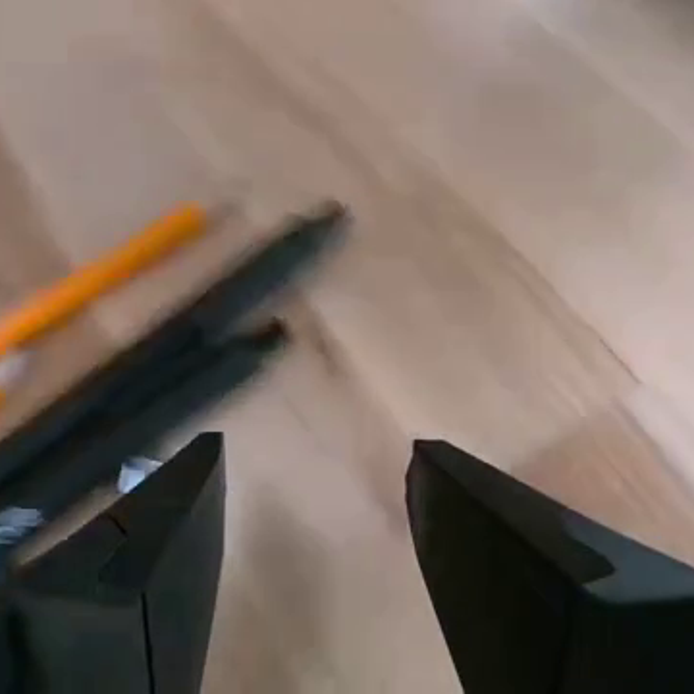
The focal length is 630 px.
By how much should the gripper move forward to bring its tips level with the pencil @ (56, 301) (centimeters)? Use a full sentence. Ignoring sideways offset, the pencil @ (56, 301) is ahead of the fingertips along the gripper's axis by 5 cm.
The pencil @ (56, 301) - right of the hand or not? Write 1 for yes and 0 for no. 0
